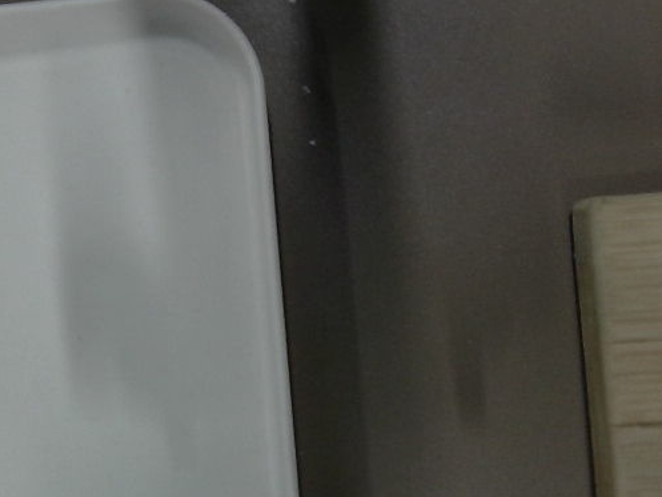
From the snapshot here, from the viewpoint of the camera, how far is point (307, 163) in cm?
19.4

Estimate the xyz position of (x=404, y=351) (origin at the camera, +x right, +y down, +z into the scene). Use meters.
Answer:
(0.022, 0.032, 0.192)

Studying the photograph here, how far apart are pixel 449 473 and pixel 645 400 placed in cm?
6.0

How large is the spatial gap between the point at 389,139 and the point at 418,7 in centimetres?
4.3

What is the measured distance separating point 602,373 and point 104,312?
0.493 ft

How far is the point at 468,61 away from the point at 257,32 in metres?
0.067

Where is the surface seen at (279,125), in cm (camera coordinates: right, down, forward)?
(-1.7, -3.9, 19.4)

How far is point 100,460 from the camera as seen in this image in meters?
0.191

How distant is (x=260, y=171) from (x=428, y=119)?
0.055m

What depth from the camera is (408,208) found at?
0.635ft

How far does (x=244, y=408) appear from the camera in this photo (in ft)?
0.627

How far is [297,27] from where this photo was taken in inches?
7.68

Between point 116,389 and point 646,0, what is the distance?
206 mm

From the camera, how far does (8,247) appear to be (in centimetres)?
19.3

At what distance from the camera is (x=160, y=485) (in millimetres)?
191

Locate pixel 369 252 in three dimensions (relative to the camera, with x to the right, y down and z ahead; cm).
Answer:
(1.2, 0.1, 19.3)

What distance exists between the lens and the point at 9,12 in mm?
195

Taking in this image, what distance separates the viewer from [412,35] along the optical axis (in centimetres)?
19.5
